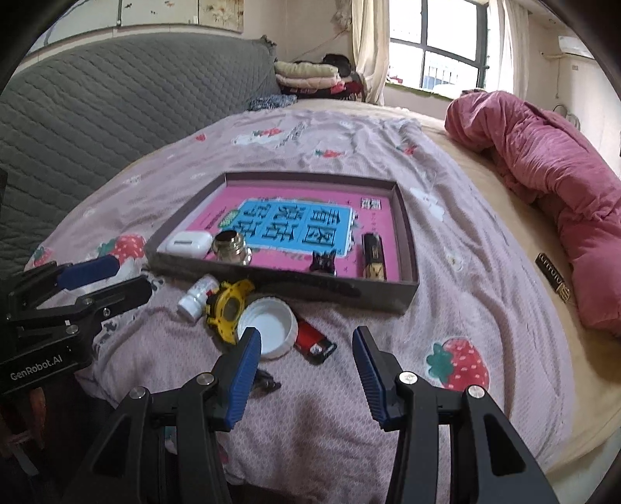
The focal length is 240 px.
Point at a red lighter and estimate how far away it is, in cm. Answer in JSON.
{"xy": [314, 339], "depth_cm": 19.3}
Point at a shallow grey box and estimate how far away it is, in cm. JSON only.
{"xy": [410, 248], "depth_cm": 23.5}
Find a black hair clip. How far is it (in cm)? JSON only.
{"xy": [324, 261], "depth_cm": 23.2}
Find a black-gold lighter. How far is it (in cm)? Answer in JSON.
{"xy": [373, 258], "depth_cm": 22.2}
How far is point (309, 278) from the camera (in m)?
0.201
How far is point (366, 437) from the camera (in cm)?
13.4
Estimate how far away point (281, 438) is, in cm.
13.9
